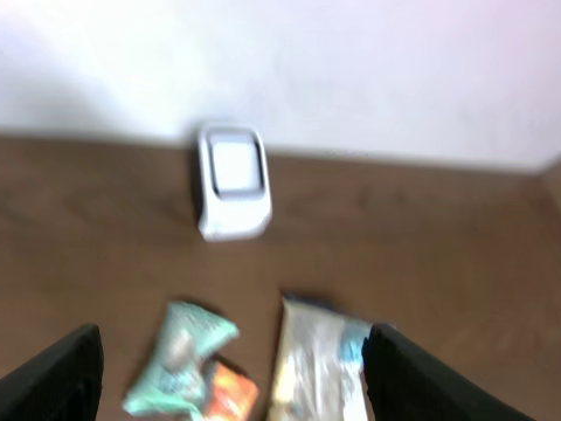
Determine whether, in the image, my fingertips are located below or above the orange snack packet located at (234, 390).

In the image, the fingertips are above the orange snack packet located at (234, 390).

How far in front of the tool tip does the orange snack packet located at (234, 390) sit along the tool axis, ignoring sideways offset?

Something like 0.201 m.

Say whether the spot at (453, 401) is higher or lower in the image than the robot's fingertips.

In the image, the spot at (453, 401) appears lower than the robot's fingertips.

